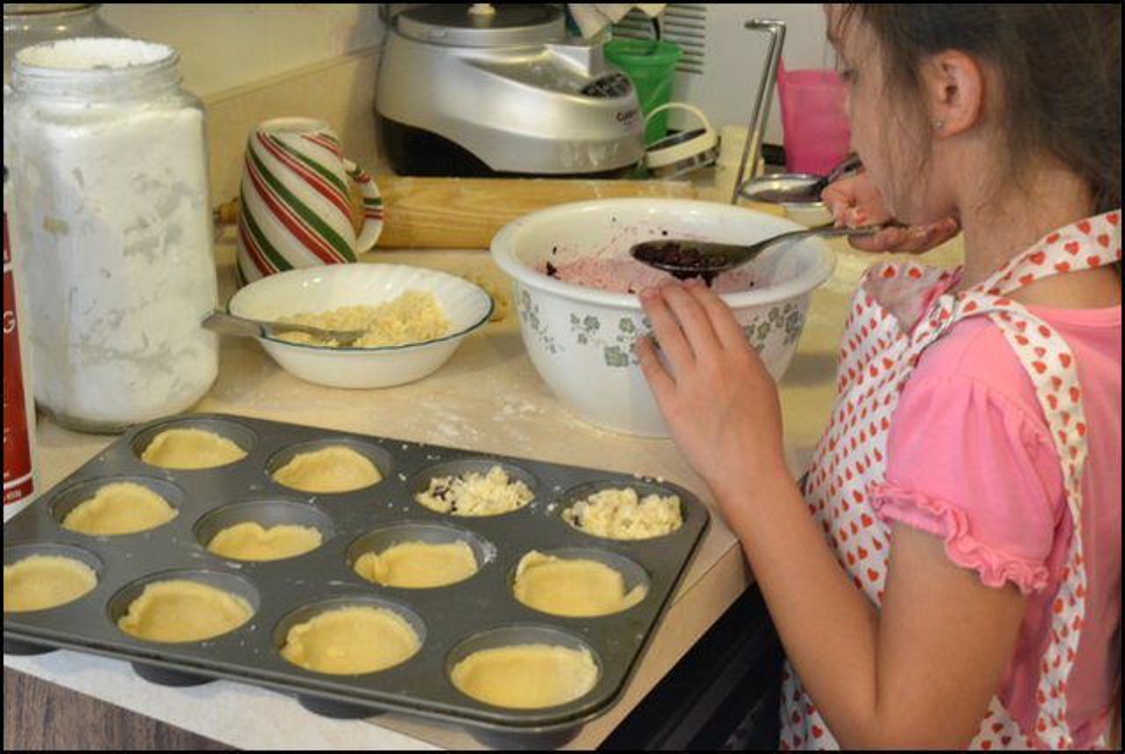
The depth of the white bowl with crumbs near x=375, y=308 is 1.53 m.
Comparing how far the large white mixing bowl near x=616, y=322 and the green plastic container are from the camera, the farther is the green plastic container.
Looking through the camera, the pink plastic cup is about 1.92 m away.
Between the spot at pixel x=304, y=48 and the metal spoon near x=721, y=252, the one that lies farther from the camera is the spot at pixel x=304, y=48.
